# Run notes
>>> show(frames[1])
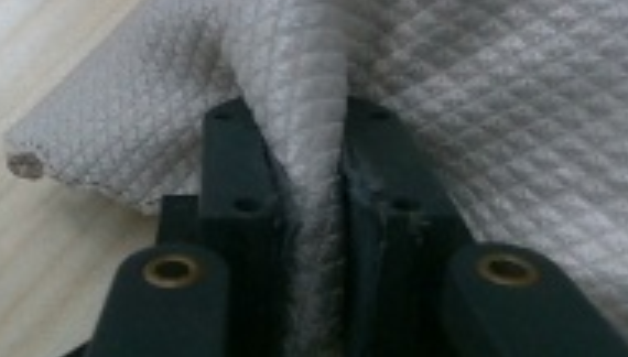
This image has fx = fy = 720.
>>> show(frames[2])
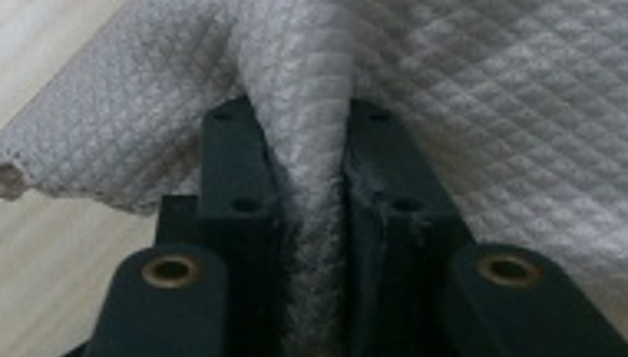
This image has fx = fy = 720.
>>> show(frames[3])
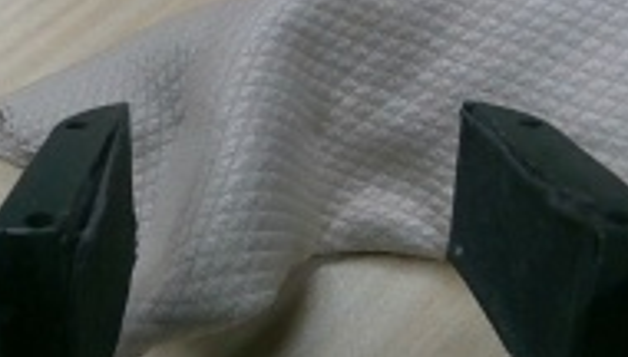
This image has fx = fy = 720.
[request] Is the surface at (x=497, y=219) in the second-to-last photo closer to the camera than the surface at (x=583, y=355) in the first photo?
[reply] no
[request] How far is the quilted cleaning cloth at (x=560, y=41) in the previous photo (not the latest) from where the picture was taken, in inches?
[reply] 3.5 in
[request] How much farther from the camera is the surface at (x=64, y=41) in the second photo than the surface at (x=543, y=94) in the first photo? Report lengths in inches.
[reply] 4.3 in
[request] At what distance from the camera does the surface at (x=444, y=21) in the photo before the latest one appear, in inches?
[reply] 3.4 in
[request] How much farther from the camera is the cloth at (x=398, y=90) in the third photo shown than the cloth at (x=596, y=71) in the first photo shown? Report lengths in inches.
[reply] 1.5 in
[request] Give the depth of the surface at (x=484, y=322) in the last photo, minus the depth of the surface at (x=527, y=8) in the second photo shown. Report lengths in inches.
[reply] 2.1 in
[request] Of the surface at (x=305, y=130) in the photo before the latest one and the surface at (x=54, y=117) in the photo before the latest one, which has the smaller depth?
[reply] the surface at (x=305, y=130) in the photo before the latest one
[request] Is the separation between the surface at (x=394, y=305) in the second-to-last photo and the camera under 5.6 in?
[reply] yes
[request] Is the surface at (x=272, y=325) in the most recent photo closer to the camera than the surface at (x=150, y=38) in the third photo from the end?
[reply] no
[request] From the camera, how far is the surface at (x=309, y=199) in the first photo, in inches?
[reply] 3.2 in
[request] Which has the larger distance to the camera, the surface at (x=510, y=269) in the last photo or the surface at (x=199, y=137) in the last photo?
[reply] the surface at (x=199, y=137) in the last photo
